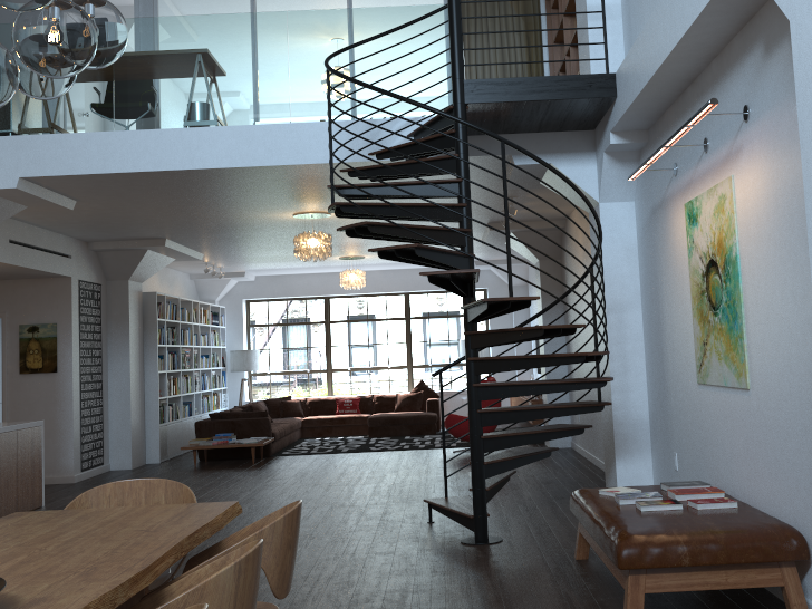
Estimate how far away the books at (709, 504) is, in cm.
532.2
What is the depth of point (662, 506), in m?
5.328
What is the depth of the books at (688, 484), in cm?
597.0
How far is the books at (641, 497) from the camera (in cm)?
560.7
